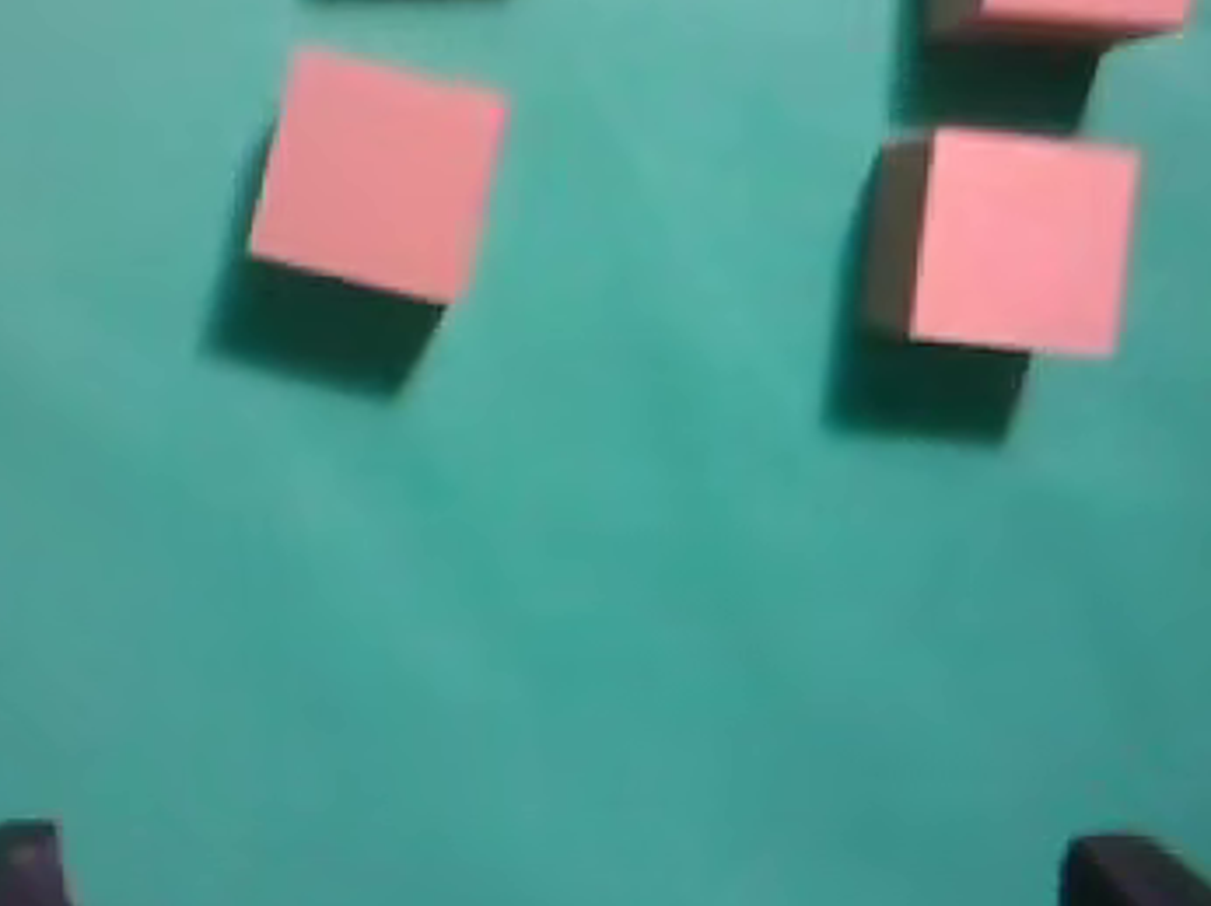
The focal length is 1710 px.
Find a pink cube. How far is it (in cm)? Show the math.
Location: (1006, 229)
Opposite edges: (873, 227), (1127, 255)
Span in the image = sqrt((1127 - 873)**2 + (255 - 227)**2) = 256 px
Physical span ~ 3.7 cm
Distance = focal length * physical span / span in the image = 1710 * 3.7 / 256 = 24.7 cm
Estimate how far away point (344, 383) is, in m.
0.265
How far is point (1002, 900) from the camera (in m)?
0.289
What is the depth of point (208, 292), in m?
0.262
